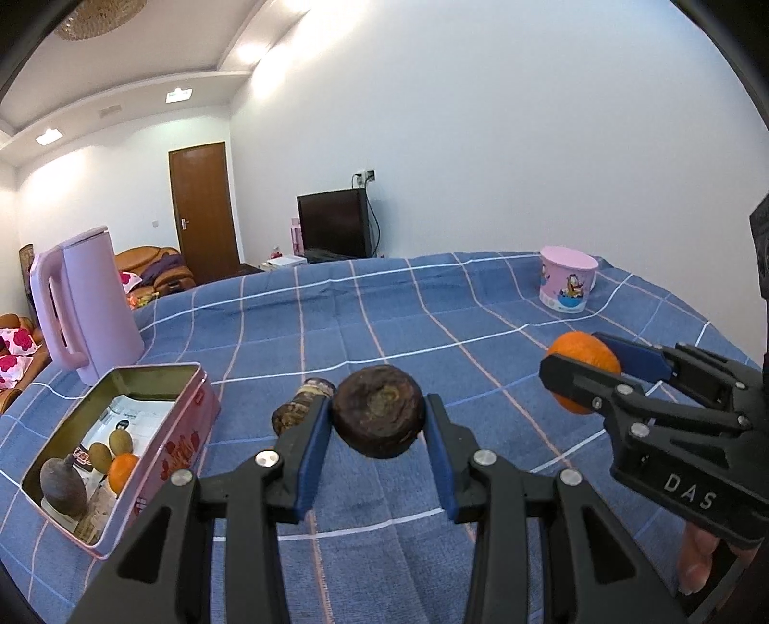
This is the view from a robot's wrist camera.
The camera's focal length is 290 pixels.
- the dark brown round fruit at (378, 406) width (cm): 3.6
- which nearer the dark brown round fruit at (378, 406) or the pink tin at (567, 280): dark brown round fruit
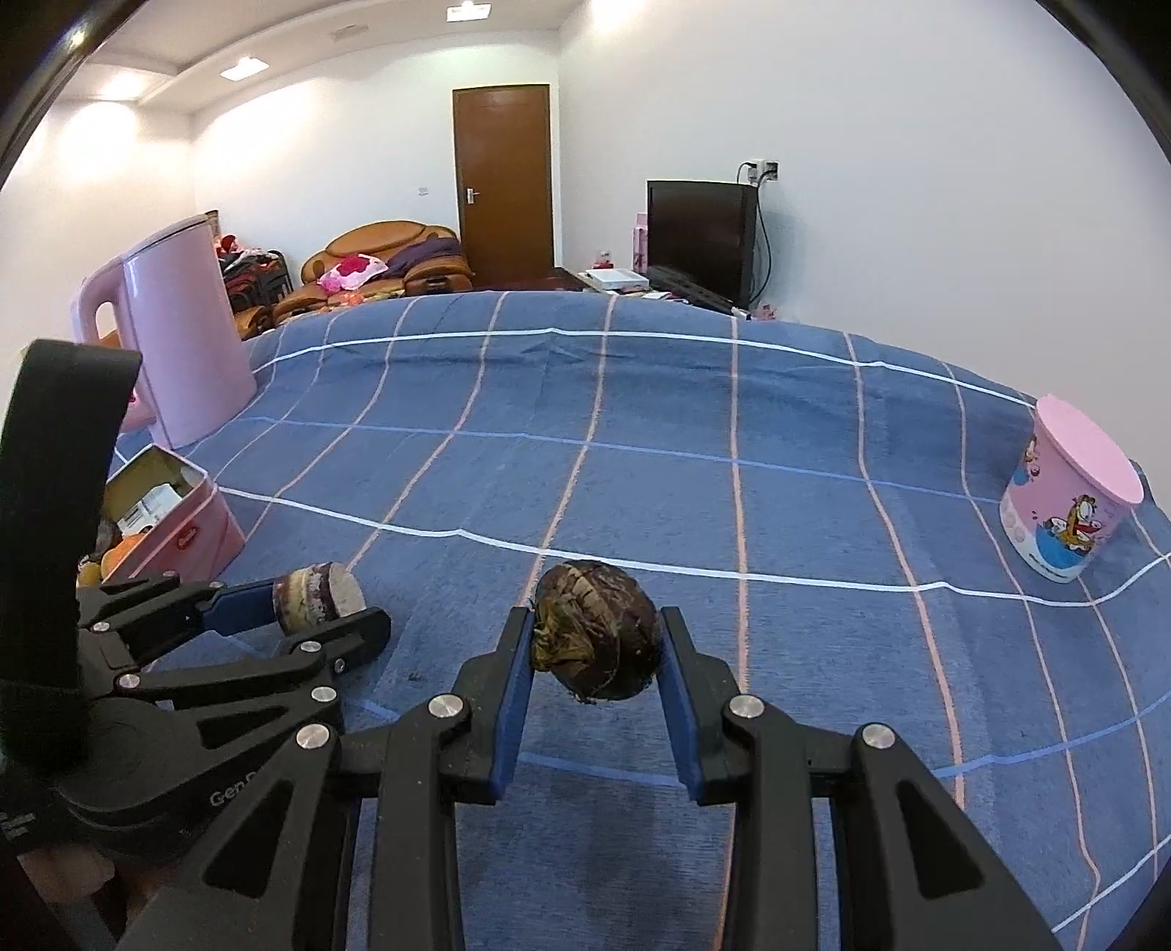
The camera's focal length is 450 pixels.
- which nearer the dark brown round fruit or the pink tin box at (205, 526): dark brown round fruit
